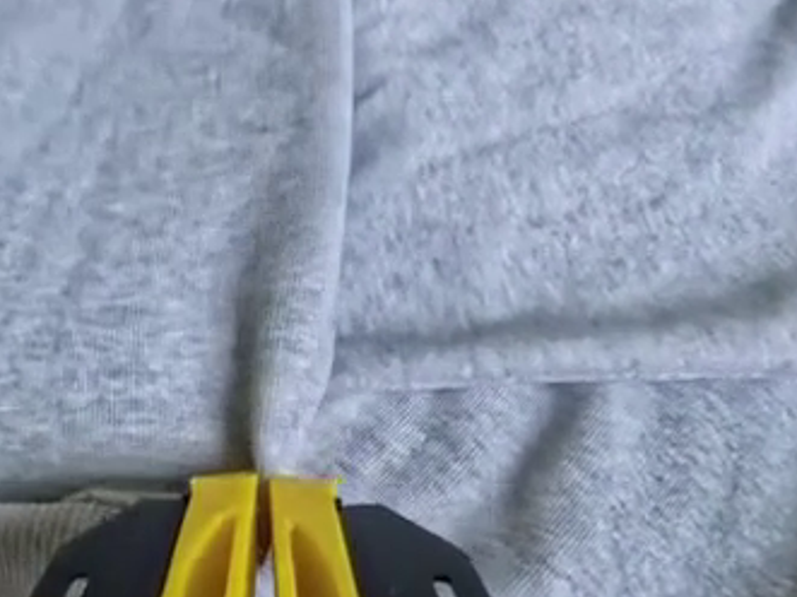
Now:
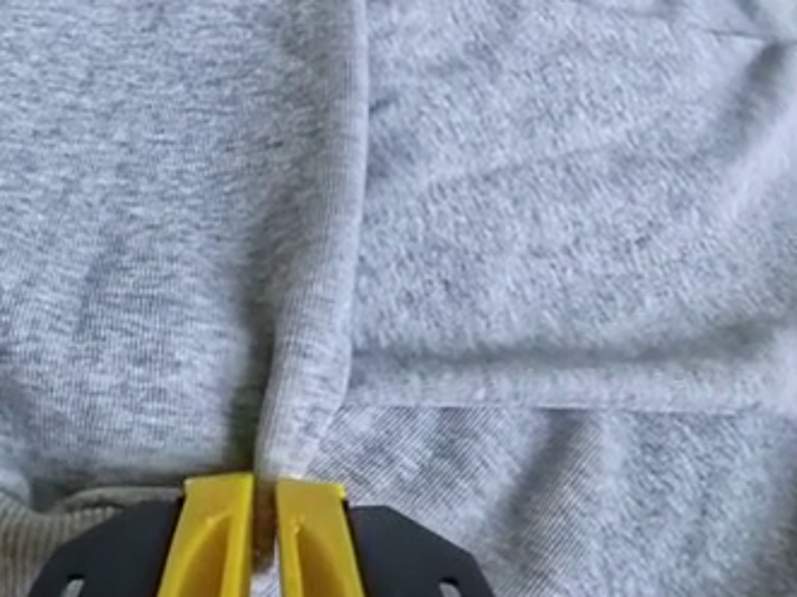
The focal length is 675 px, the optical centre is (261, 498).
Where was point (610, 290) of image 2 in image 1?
[620, 254]
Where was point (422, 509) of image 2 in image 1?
[411, 496]
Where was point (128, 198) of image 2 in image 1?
[109, 195]
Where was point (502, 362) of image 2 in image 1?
[491, 337]
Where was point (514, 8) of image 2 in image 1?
out of view
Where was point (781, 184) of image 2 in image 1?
out of view
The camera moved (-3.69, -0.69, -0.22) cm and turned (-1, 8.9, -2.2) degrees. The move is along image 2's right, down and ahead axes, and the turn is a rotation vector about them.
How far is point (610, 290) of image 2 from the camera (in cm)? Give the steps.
Same point in image 1: (620, 254)
Lens distortion: too large to triangulate
Estimated depth ≈ 23.6 cm
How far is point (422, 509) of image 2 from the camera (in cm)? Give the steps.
Same point in image 1: (411, 496)
Lens distortion: small
With the camera's turn undone = (411, 496) rotated by (1, -8.9, 2.2) degrees = (304, 488)
Shift in x = 304 - 422 = -118 px
Pixels from centre = 304 - 261 = 43 px
Depth = (focal length × move right - pixels from centre × move ahead) / shift = (675 × (-3.69) - 43 × (-0.22)) / (-118) = (-2490.75 - (-9.46)) / (-118) = -2481.29 / (-118) = 21.0 cm
